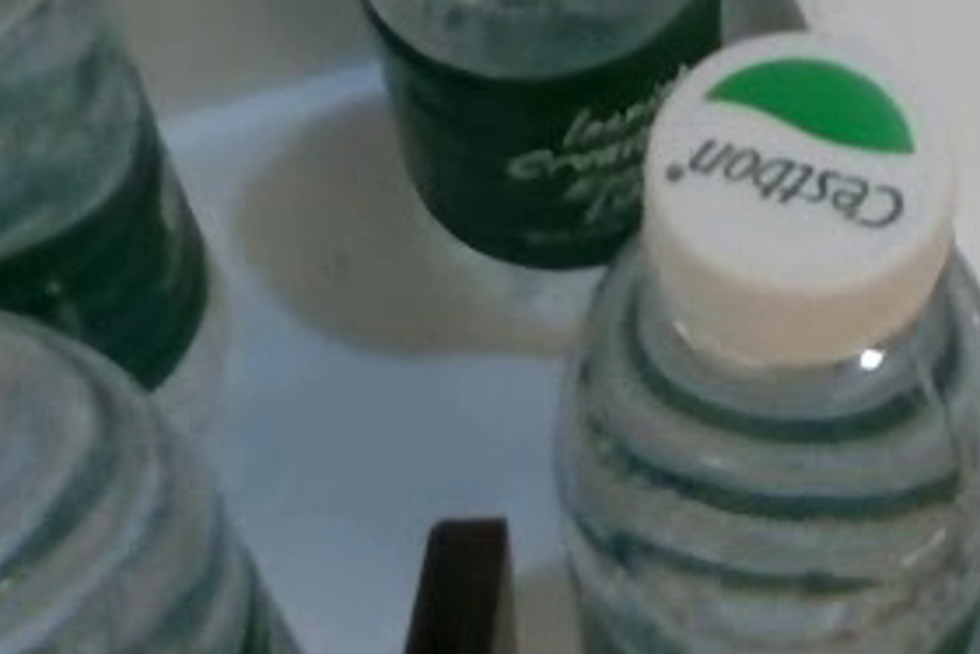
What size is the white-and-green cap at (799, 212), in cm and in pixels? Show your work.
Physical span ≈ 3.4 cm
Endpoints: (799, 36), (799, 365)
Span in the image = 365 − 36 = 329 px
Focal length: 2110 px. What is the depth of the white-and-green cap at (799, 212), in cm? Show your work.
Depth = focal length × physical span / span in the image = 2110 × 3.4 / 329 = 21.8 cm
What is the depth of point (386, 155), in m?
0.438
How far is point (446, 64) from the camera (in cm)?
33.2
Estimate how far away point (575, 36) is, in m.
0.322
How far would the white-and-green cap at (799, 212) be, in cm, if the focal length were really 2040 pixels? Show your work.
Depth = focal length × physical span / span in the image = 2040 × 3.4 / 329 = 21.1 cm
